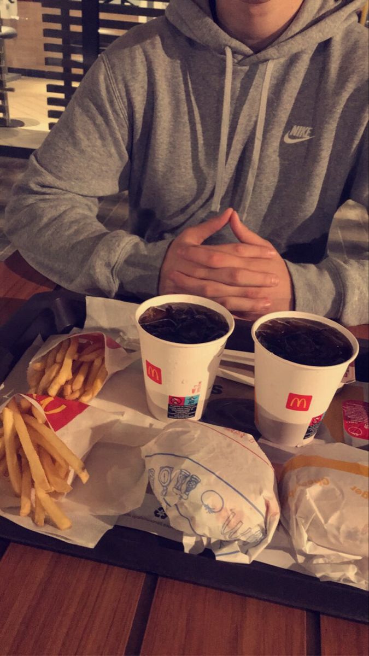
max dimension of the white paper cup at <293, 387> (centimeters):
12
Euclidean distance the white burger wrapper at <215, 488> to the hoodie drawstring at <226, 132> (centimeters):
55
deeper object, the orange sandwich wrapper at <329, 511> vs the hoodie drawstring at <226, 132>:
hoodie drawstring
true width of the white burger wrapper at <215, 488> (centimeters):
12
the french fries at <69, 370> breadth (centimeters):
8
